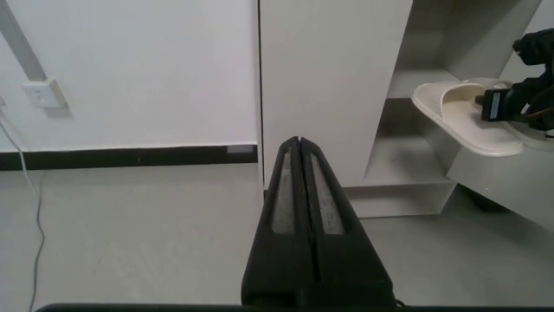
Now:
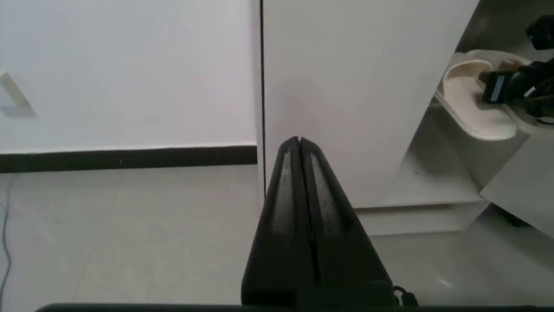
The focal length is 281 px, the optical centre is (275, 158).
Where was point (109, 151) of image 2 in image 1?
[130, 149]
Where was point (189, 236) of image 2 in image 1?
[198, 218]
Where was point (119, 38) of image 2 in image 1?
[148, 52]
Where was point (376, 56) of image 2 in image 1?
[342, 54]
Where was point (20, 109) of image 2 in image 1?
[62, 110]
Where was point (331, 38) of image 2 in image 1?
[309, 41]
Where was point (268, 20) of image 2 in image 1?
[266, 28]
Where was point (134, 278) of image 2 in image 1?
[151, 252]
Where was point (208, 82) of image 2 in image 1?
[217, 88]
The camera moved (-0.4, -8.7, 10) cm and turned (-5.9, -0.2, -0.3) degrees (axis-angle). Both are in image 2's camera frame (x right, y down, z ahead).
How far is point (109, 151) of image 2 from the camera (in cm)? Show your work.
In image 1: (130, 149)
Lens distortion: small
Without the rotation = (130, 149) rotated by (5.9, 0.2, 0.3) degrees = (130, 119)
Parallax in y = 119 - 151 = -32 px
Pixels from centre = 119 - 158 = -39 px
Depth = (focal length * move down - pixels from centre * move ahead) / parallax = (281 * (-8.7) - (-39) * 10) / (-32) = (-2444.7 - (-390)) / (-32) = -2054.7 / (-32) = 64.2 cm
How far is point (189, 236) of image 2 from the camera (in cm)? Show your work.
In image 1: (198, 218)
Lens distortion: small
Without the rotation = (198, 218) rotated by (5.9, 0.2, 0.3) degrees = (200, 188)
Parallax in y = 188 - 236 = -48 px
Pixels from centre = 188 - 158 = 30 px
Depth = (focal length * move down - pixels from centre * move ahead) / parallax = (281 * (-8.7) - 30 * 10) / (-48) = (-2444.7 - 300) / (-48) = -2744.7 / (-48) = 57.2 cm
